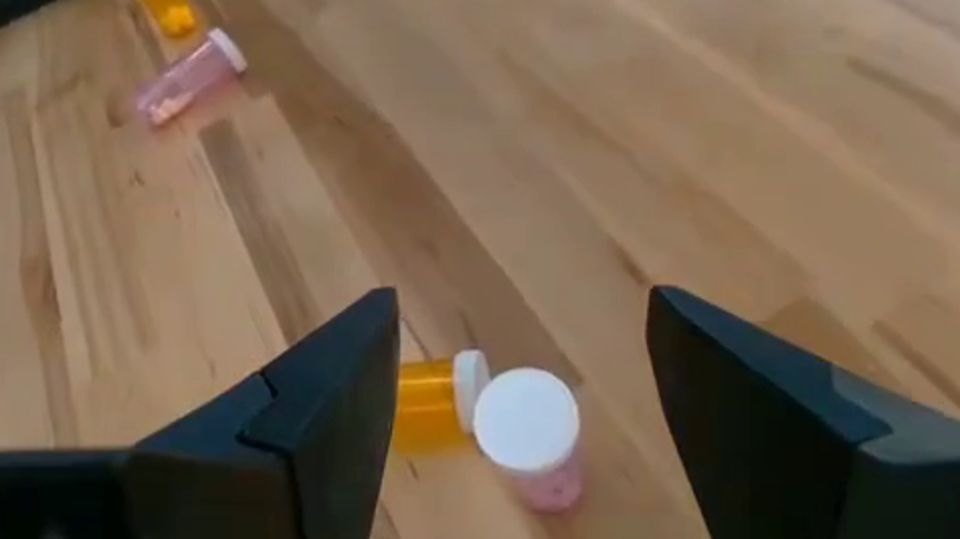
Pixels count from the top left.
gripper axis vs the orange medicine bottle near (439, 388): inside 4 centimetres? no
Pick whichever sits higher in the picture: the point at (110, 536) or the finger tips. the finger tips
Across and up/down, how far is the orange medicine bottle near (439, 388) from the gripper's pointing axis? left by 2.2 centimetres; down by 8.2 centimetres
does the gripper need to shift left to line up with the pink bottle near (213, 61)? yes
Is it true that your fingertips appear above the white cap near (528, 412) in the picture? yes
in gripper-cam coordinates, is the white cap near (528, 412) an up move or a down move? down
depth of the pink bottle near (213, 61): around 36.4 centimetres
